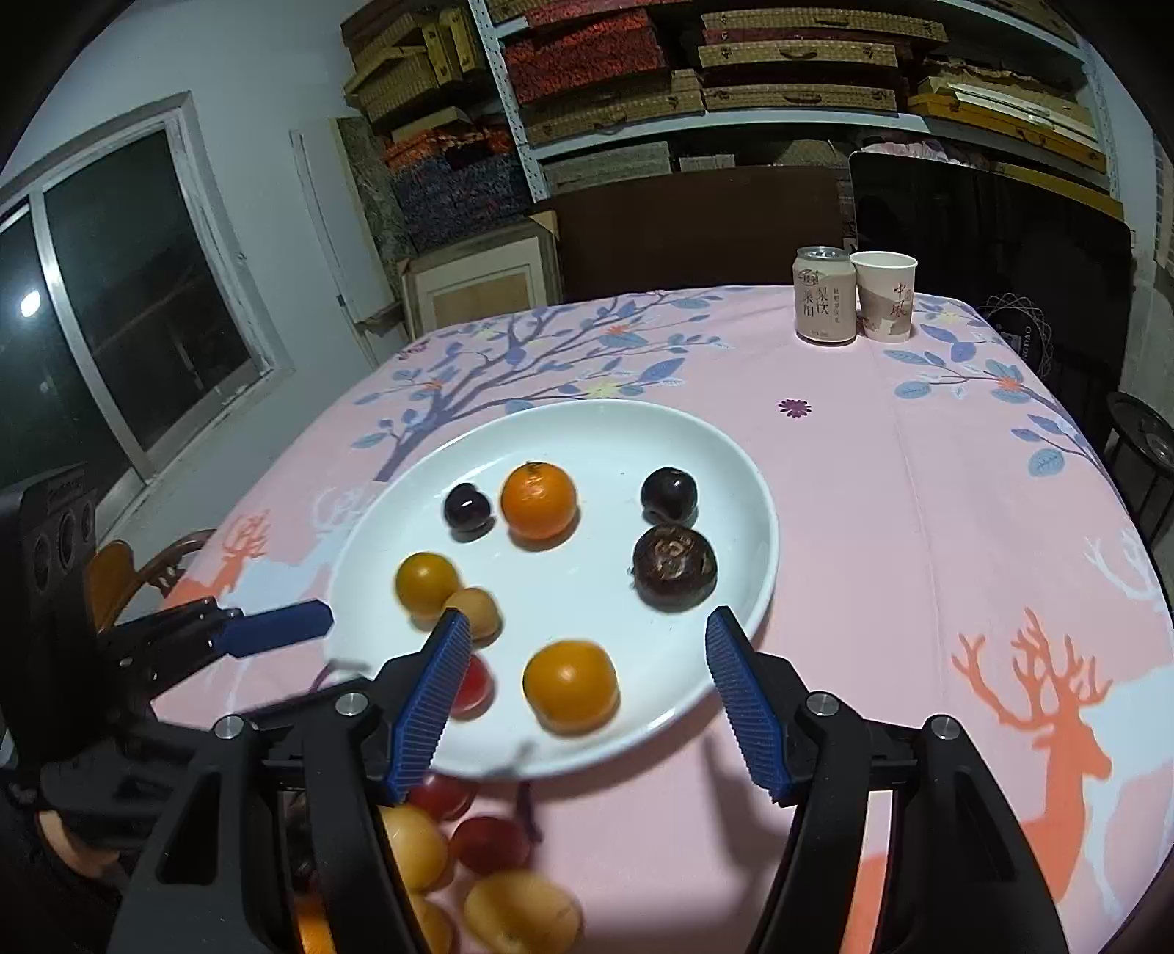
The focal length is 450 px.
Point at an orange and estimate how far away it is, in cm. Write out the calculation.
Pixel: (540, 501)
Endpoints: (538, 462), (538, 540)
Size in the image = 540 − 462 = 78 px
True size ≈ 4.5 cm
Depth = focal length × true size / size in the image = 450 × 4.5 / 78 = 26.0 cm
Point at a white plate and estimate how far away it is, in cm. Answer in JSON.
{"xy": [572, 591], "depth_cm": 23.8}
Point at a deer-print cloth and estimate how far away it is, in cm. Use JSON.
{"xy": [963, 564], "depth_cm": 18.1}
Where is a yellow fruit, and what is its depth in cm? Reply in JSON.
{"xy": [417, 842], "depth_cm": 12.8}
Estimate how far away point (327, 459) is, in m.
0.443
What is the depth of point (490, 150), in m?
1.240
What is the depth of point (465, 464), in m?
0.326
